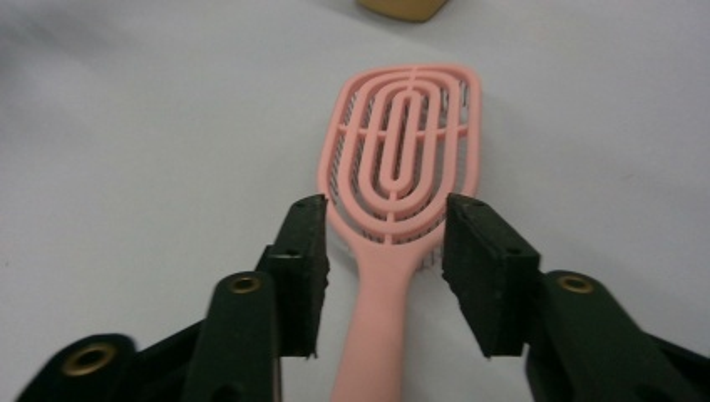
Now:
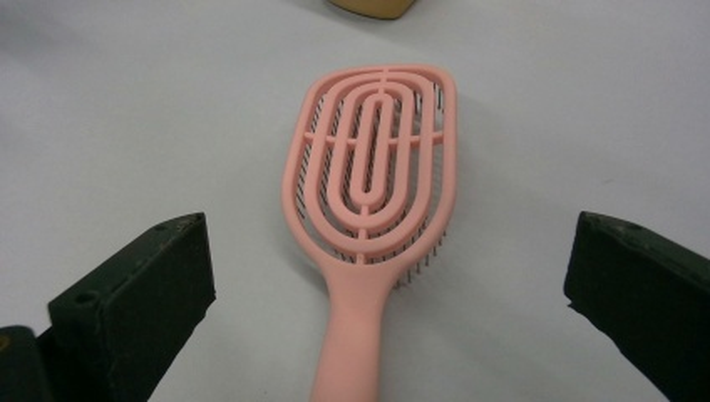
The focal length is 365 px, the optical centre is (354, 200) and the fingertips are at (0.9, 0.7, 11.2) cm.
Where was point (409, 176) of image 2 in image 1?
[435, 166]
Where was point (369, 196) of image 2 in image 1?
[397, 183]
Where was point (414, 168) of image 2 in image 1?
[439, 159]
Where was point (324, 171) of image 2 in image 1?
[355, 161]
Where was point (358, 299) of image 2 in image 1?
[385, 276]
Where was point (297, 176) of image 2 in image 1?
[331, 165]
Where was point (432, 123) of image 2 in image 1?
[458, 118]
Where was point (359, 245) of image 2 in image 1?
[387, 227]
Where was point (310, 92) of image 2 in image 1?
[344, 89]
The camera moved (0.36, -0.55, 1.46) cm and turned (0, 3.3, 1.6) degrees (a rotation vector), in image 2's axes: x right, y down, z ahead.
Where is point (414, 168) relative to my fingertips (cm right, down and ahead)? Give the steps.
In image 1: (439, 159)
Lens distortion: small, but the parallax is too slight for a reliable depth
Estimated depth ≈ 15.7 cm
Right of the camera = (x - centre x) · depth / focal length = (414 - 354) · 15.7 / 365 = 2.6 cm
Down from the camera = (y - centre y) · depth / focal length = (168 - 200) · 15.7 / 365 = -1.4 cm
From the fingertips = (right, down, depth) - fingertips = (2.6, -1.4, 15.7) - (0.9, 0.7, 11.2) = (1.7, -2.1, 4.5) cm
Between the fingers? no
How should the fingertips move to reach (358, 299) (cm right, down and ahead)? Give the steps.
In image 1: (385, 276)
Lens distortion: small
Corrected for the turn = (385, 276) rotated by (0, -3.3, -1.6) degrees = (366, 275)
Parallax in y = 275 - 299 = -24 px
Pixels from centre = 275 - 200 = 75 px
Depth = (focal length · move down - pixels from centre · move ahead) / parallax = (365 · (-0.55) - 75 · 1.46) / (-24) = (-200.75 - 109.5) / (-24) = -310.25 / (-24) = 12.9 cm
Right of the camera = (x - centre x) · depth / focal length = (358 - 354) · 12.9 / 365 = 0.1 cm
Down from the camera = (y - centre y) · depth / focal length = (299 - 200) · 12.9 / 365 = 3.5 cm
From the fingertips = (right, down, depth) - fingertips = (0.1, 3.5, 12.9) - (0.9, 0.7, 11.2) = (-0.8, 2.8, 1.7) cm
Between the fingers? no
